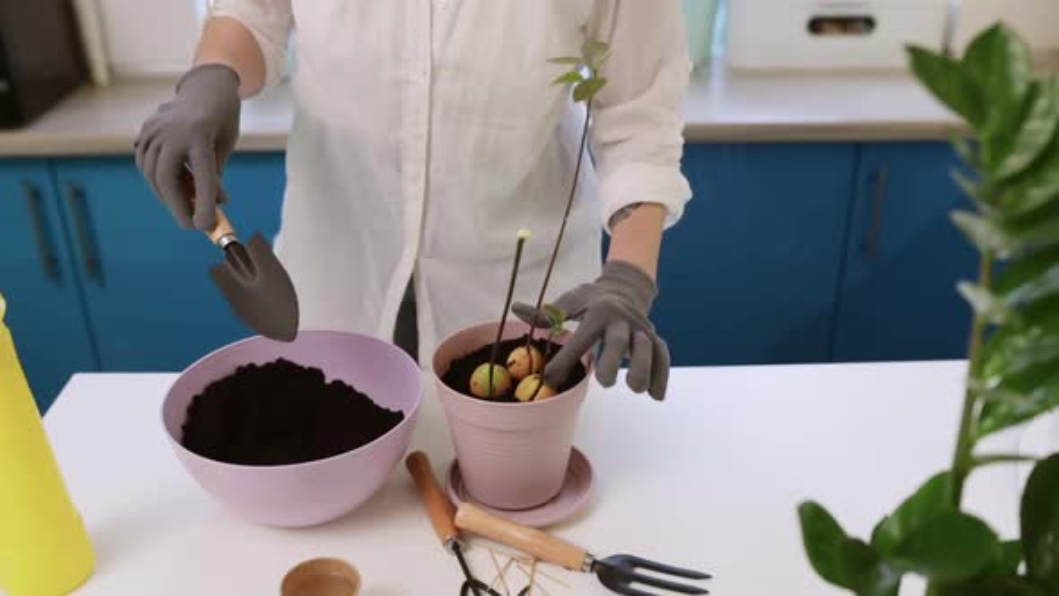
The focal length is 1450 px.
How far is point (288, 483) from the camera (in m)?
1.335
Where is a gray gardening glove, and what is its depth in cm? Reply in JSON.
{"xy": [192, 142], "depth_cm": 153.5}
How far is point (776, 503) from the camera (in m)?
1.434
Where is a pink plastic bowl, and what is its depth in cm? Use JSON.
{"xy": [311, 476], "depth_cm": 133.5}
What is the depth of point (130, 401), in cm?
160.2
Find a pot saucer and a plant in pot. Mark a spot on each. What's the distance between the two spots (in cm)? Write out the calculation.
Pot saucer: at (541, 512), depth ~ 141.8 cm
Plant in pot: at (516, 390), depth ~ 138.4 cm
Gap across the image ~ 12.4 cm
Depth gap = 141.8 - 138.4 = 3.4 cm
Distance = sqrt(gap across the image**2 + depth gap**2) = sqrt(12.4**2 + 3.4**2) = 12.9 cm
